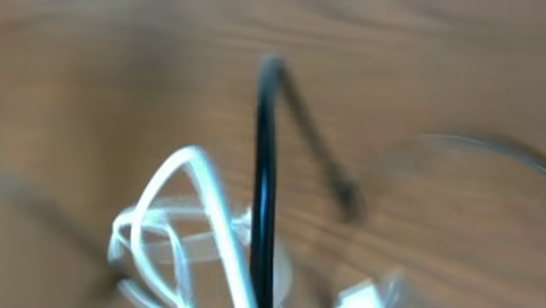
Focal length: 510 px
What's the z-distance of the point at [289, 291] from the camera? Give it in inches. Answer in a sentence.
Answer: The point at [289, 291] is at a depth of 15.8 inches.
What's the depth of the point at [381, 305] in this frame? Give it in inches. Answer in a sentence.
Answer: Seen from the camera, the point at [381, 305] lies at a depth of 14.3 inches.
Which is nearer in depth, the point at [458, 259] or the point at [314, 179]? Answer in a sentence.
Answer: Depth-wise, of the point at [458, 259] and the point at [314, 179], the nearer is the point at [458, 259].
Measure the point at [30, 3] to the point at [464, 304], straight line. Give it in inches. Answer in a sentence.
Answer: distance from the point at [30, 3] to the point at [464, 304] is roughly 27.7 inches
Is the distance from the camera to the point at [464, 304] smaller than the distance from the camera to the point at [291, 16]? Answer yes or no.
Answer: yes
Based on this photo, what's the distance between the point at [291, 16] and the point at [381, 305]? Give it in inches. Answer in a sentence.
Answer: The actual distance between the point at [291, 16] and the point at [381, 305] is close to 11.1 inches.
Looking at this photo, what's the depth of the point at [30, 3]? Give it in inches. Answer in a sentence.
Answer: Seen from the camera, the point at [30, 3] lies at a depth of 29.3 inches.
Find the real distance, not the image one, between the point at [458, 259] and the point at [314, 179]. Give it in inches. Answer in a sentence.
Answer: The point at [458, 259] and the point at [314, 179] sit about 5.1 inches from each other.
